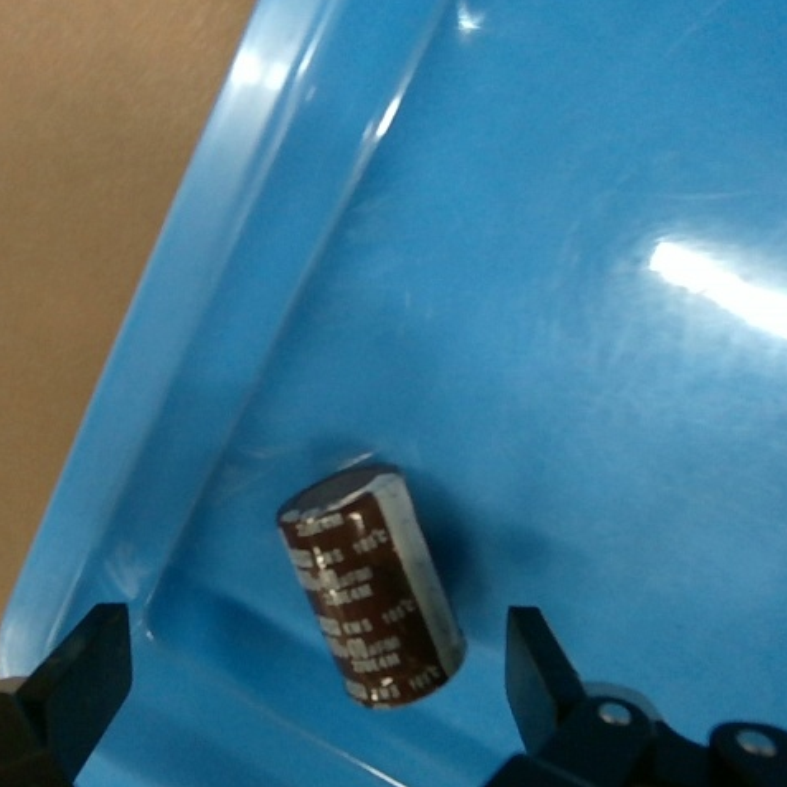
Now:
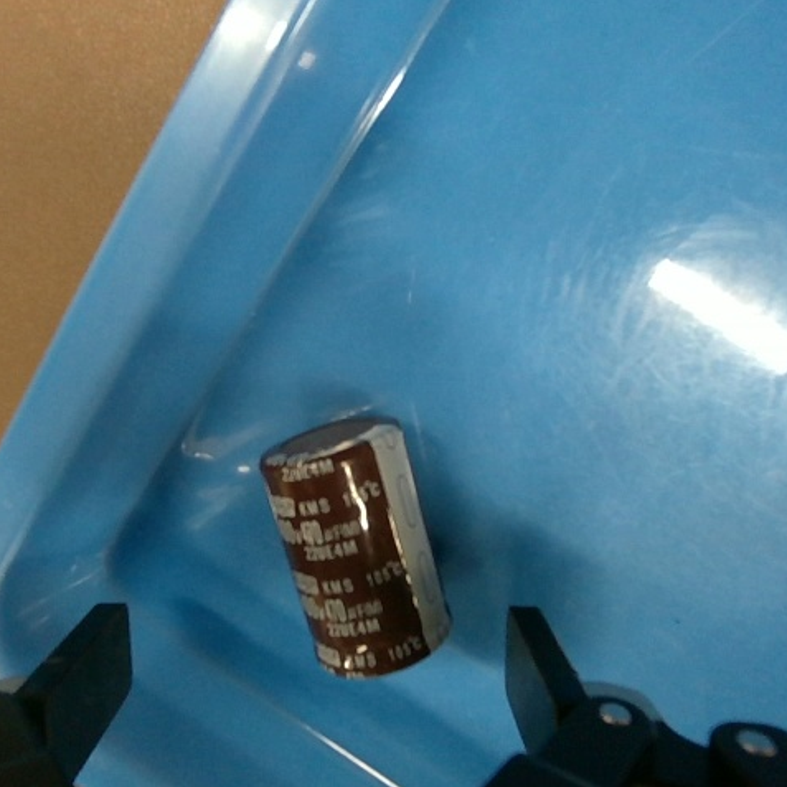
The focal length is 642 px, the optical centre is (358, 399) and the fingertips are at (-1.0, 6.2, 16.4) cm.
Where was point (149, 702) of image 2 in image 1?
[191, 738]
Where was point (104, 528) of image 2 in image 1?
[141, 586]
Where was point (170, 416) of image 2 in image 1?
[193, 476]
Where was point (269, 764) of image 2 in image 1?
out of view
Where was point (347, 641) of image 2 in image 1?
[371, 675]
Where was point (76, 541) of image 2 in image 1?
[117, 600]
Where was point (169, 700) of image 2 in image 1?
[207, 734]
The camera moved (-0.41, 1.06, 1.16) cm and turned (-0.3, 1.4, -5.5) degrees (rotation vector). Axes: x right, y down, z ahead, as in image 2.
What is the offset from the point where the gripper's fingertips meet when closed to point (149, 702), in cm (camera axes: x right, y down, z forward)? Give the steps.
In image 1: (191, 738)
Lens distortion: small, but there's too little parallax to triangulate reliably
Estimated depth: about 15.0 cm
Right of the camera = (x - centre x) * depth / focal length = (149 - 358) * 15.0 / 642 = -4.9 cm
Down from the camera = (y - centre y) * depth / focal length = (702 - 399) * 15.0 / 642 = 7.1 cm
From the fingertips = (right, down, depth) - fingertips = (-4.9, 7.1, 15.0) - (-1.0, 6.2, 16.4) = (-3.9, 0.9, -1.4) cm
If I closed now, would that point be between the fingertips? maybe
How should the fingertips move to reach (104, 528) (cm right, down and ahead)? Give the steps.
In image 1: (141, 586)
Lens distortion: small
With the camera's turn undone = (141, 586) rotated by (0.3, -1.4, 5.5) degrees = (107, 561)
Parallax in y = 561 - 528 = 33 px
Pixels from centre = 561 - 399 = 162 px
Depth = (focal length * move down - pixels from centre * move ahead) / parallax = (642 * 1.06 - 162 * 1.16) / 33 = (680.52 - 187.92) / 33 = 492.6 / 33 = 14.9 cm
Right of the camera = (x - centre x) * depth / focal length = (104 - 358) * 14.9 / 642 = -5.9 cm
Down from the camera = (y - centre y) * depth / focal length = (528 - 399) * 14.9 / 642 = 3.0 cm
From the fingertips = (right, down, depth) - fingertips = (-5.9, 3.0, 14.9) - (-1.0, 6.2, 16.4) = (-4.9, -3.2, -1.5) cm
If I closed now, would that point be between the fingertips? no
